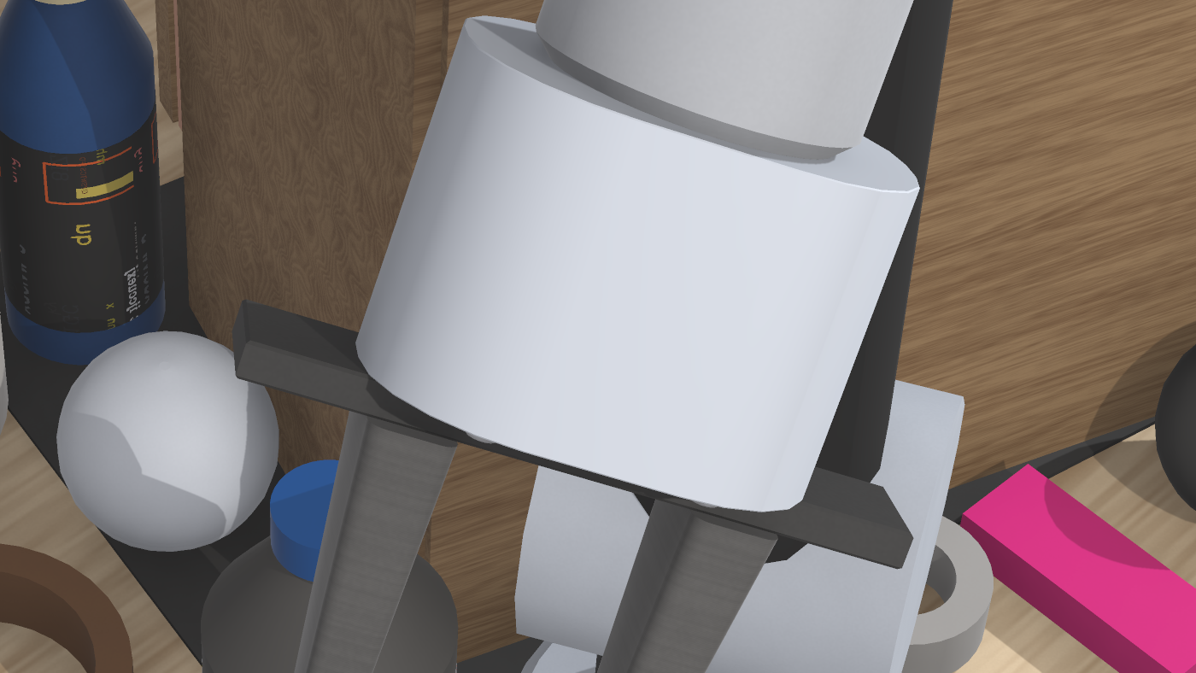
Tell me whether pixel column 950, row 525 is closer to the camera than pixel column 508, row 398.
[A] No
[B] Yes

[A]

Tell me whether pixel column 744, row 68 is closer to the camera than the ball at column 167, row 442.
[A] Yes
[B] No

[A]

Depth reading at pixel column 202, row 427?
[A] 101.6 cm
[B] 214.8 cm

[A]

